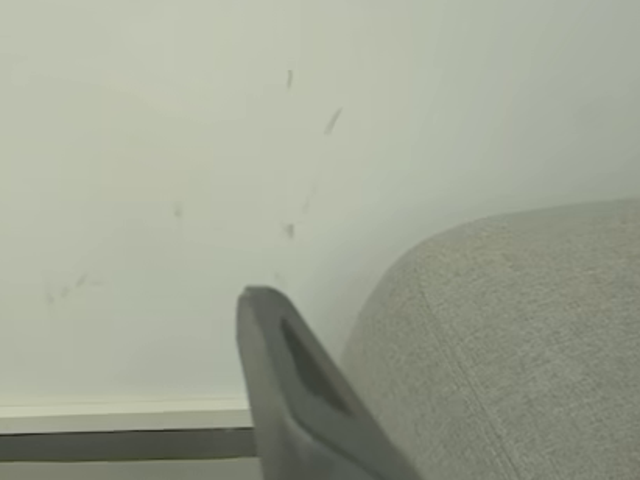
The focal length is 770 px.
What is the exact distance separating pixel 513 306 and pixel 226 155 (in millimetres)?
273

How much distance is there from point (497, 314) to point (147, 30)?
1.040ft

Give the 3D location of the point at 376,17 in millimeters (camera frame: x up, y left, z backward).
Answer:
(158, -35, -575)

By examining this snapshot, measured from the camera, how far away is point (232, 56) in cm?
57.0

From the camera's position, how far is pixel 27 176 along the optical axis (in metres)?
0.586

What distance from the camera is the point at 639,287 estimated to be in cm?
41.2

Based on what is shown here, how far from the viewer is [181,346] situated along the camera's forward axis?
2.254ft

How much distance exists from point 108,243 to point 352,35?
0.253 m

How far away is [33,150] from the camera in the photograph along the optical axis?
0.577 meters

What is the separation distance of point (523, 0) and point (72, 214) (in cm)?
37.0

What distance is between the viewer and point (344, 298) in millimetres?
684

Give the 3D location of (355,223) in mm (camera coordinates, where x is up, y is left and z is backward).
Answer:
(14, -25, -652)

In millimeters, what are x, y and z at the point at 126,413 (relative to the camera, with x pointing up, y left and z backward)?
(-169, 187, -712)

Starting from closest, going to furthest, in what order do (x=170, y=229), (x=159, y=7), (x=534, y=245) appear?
(x=534, y=245)
(x=159, y=7)
(x=170, y=229)

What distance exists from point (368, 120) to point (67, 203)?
0.247m

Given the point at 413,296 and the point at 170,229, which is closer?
the point at 413,296

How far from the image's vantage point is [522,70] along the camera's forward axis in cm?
61.1

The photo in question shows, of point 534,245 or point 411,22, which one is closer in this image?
point 534,245

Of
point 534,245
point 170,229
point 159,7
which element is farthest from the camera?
point 170,229

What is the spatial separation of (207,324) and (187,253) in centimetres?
7.6

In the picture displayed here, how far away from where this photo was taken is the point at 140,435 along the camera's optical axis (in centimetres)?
72.8

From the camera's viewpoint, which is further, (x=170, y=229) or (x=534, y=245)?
(x=170, y=229)

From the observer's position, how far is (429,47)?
0.591 m
